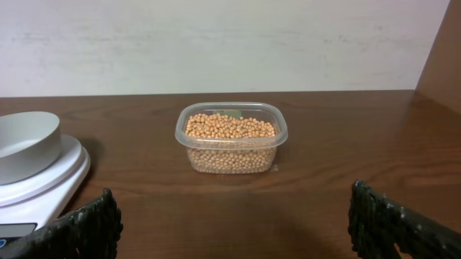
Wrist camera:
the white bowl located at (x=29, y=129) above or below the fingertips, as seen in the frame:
above
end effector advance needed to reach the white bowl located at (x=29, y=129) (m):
0.240
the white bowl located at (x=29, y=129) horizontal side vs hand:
left
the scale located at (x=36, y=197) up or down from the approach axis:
down
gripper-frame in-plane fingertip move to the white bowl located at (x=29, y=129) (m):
left: 0.298, then down: 0.074
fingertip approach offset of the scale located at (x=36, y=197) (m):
0.150
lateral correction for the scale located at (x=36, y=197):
left
